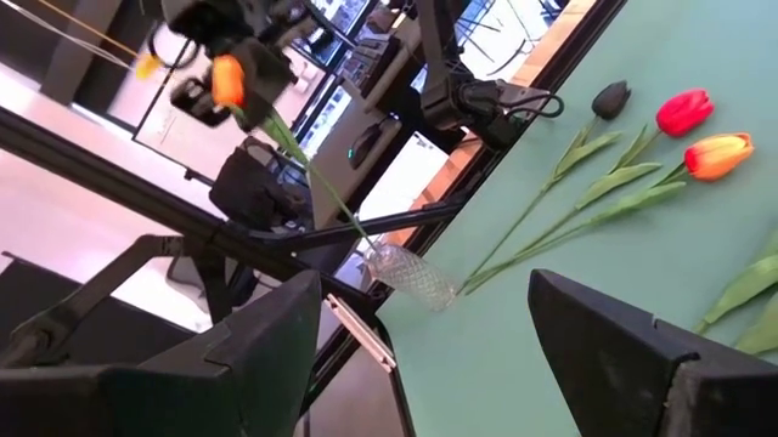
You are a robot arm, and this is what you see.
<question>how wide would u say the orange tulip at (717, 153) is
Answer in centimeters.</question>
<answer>The orange tulip at (717, 153) has a width of 3.3 cm.</answer>
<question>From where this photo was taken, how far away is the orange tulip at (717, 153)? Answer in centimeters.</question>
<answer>The z-distance from the camera to the orange tulip at (717, 153) is 32.6 cm.</answer>
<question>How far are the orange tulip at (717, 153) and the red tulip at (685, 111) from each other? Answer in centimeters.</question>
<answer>The orange tulip at (717, 153) and the red tulip at (685, 111) sit about 7.0 cm from each other.</answer>
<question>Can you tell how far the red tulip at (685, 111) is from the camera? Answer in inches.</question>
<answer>The red tulip at (685, 111) is at a depth of 14.8 in.</answer>
